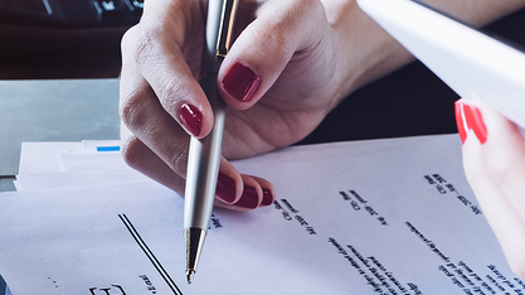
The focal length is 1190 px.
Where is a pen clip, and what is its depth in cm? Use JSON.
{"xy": [224, 8], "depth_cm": 54.0}
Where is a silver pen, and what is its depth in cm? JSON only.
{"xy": [214, 138], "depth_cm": 50.5}
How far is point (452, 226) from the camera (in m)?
0.515
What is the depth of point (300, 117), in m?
0.582
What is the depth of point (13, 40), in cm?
63.3
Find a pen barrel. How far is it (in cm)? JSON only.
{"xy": [204, 161], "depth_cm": 49.8}
